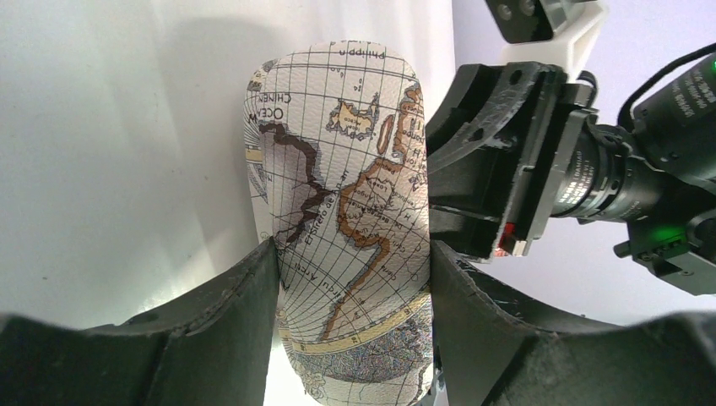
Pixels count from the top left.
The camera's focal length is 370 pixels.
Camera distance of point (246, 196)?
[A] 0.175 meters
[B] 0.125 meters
[A] 0.175 meters
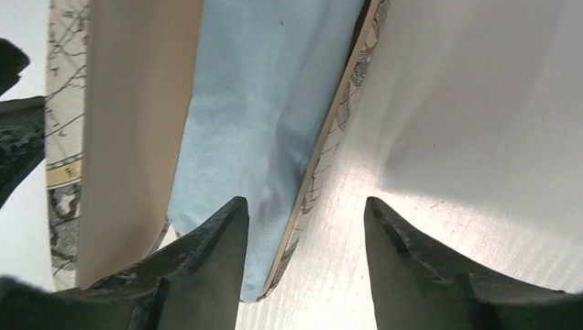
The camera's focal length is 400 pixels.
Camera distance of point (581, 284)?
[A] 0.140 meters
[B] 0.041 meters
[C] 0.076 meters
[A] 0.140 meters
